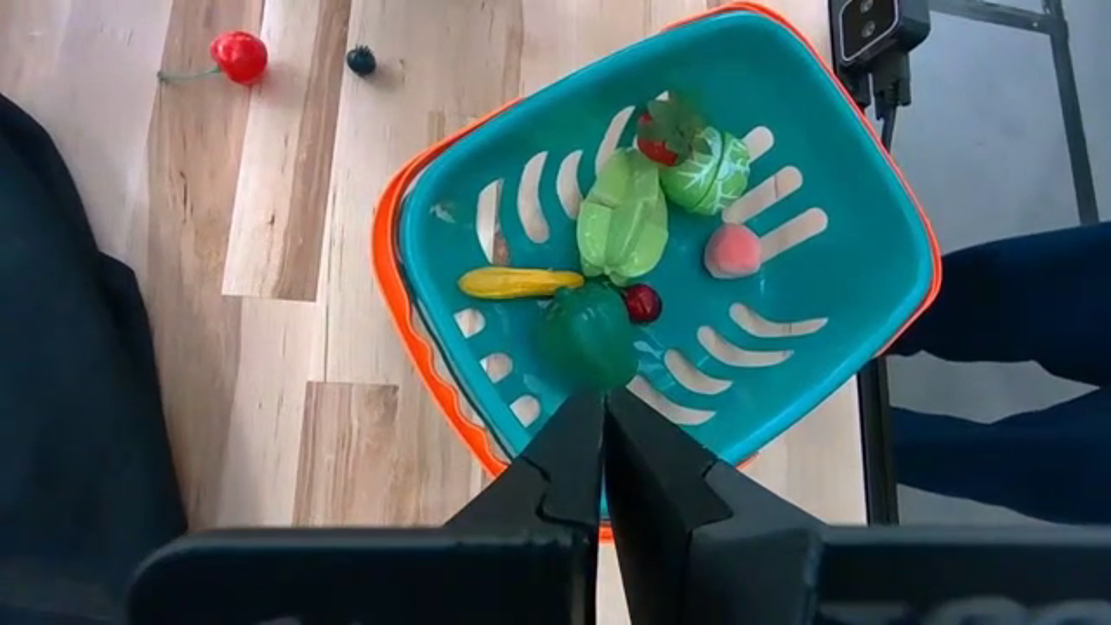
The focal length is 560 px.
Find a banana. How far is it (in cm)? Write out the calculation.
Position in the image: (518, 283)
Edge pixels: (459, 283), (582, 283)
Size in the image = 582 - 459 = 123 px
Physical size ≈ 6.5 cm
Distance from the camera = focal length * physical size / size in the image = 560 * 6.5 / 123 = 29.6 cm
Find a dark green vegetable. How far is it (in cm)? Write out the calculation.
Position in the image: (587, 334)
Edge pixels: (550, 358), (630, 319)
Size in the image = sqrt((630 - 550)^2 + (358 - 319)^2) = 89 px
Physical size ≈ 4.3 cm
Distance from the camera = focal length * physical size / size in the image = 560 * 4.3 / 89 = 27.1 cm
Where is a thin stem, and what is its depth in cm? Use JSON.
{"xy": [235, 56], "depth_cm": 27.9}
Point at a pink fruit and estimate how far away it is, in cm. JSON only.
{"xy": [733, 249], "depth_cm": 31.3}
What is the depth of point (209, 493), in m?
0.26
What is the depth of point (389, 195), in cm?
21.2
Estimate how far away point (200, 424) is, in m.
0.26
